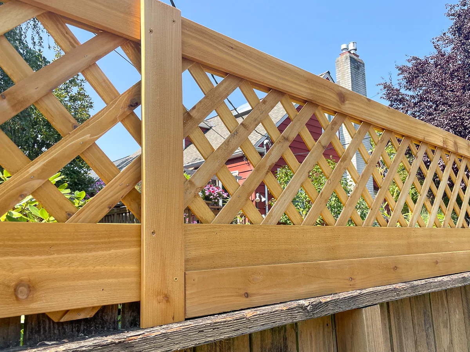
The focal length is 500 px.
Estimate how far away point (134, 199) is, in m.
1.18
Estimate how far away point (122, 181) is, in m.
1.16
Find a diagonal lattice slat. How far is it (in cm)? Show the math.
Location: (245, 144)
Endpoints: (193, 65), (299, 224)
Size in the image = sqrt((299 - 193)^2 + (224 - 65)^2) = 191 px
Physical size ≈ 48.0 cm
Distance = focal length * physical size / size in the image = 500 * 48.0 / 191 = 125.7 cm
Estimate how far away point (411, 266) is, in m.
1.45
